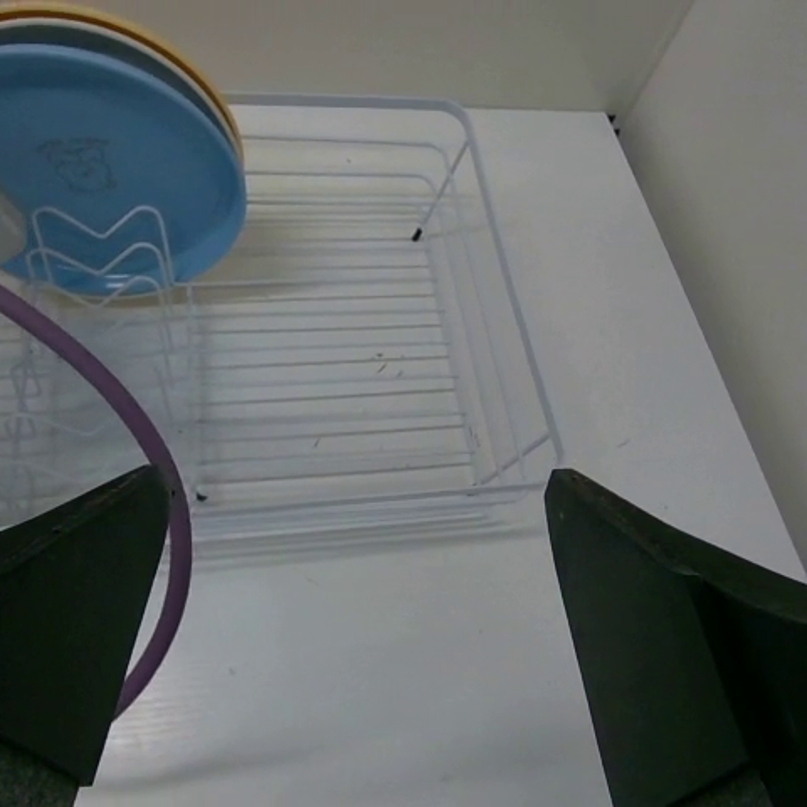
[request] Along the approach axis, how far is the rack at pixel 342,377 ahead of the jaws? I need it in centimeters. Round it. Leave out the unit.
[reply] 25
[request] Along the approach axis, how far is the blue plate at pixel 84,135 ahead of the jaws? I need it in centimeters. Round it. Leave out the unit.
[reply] 29
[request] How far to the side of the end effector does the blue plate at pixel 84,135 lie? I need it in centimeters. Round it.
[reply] left: 17
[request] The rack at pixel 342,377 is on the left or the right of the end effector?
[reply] left
